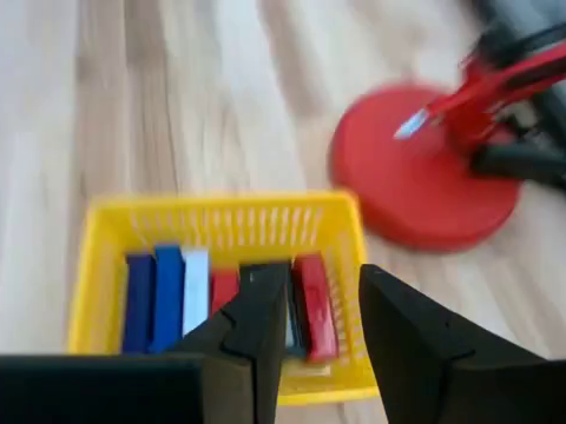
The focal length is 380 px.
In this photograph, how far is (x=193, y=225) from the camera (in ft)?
0.782

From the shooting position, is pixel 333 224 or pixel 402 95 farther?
pixel 402 95

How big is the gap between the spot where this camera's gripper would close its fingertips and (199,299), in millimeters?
125

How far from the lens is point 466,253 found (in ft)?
0.917

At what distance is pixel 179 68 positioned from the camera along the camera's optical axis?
0.342m

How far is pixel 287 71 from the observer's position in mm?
350

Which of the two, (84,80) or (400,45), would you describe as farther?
(400,45)

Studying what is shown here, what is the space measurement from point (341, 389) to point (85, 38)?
1.188 feet

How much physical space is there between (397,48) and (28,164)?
0.339m

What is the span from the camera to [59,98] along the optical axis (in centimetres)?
31.8

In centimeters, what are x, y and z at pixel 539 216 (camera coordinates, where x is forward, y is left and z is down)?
(29.9, -20.4, 0.3)

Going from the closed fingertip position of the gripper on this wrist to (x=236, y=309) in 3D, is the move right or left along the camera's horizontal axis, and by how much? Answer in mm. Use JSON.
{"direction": "left", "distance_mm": 21}

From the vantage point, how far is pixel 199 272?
0.223 m

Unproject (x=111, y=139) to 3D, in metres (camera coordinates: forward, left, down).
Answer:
(0.303, 0.135, -0.057)

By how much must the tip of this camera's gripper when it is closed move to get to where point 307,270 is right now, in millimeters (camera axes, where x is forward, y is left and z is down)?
(119, -2, 15)

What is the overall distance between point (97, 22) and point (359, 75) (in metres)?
0.251

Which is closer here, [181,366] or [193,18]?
[181,366]

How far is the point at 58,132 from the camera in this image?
0.995ft

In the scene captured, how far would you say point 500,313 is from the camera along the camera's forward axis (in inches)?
10.27

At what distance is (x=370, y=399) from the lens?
23.2cm

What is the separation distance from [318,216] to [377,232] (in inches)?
2.46

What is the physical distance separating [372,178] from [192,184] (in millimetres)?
133

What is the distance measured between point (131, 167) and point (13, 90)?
0.130 meters

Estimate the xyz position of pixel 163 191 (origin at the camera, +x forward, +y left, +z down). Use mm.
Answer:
(286, 89, -15)

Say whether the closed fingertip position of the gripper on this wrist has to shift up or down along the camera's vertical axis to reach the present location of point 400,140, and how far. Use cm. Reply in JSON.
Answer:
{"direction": "up", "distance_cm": 7.3}

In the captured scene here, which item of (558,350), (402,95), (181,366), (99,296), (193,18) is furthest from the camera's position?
(193,18)

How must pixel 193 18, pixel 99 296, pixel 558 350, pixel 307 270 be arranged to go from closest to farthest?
pixel 99 296
pixel 307 270
pixel 558 350
pixel 193 18
